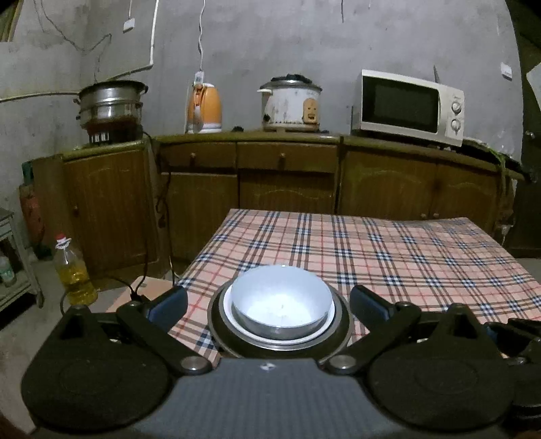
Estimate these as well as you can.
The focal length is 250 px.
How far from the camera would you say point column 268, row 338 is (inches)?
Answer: 10.9 inches
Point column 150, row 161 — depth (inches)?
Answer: 39.7 inches
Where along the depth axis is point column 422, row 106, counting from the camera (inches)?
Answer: 30.7 inches
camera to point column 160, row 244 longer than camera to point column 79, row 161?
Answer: yes
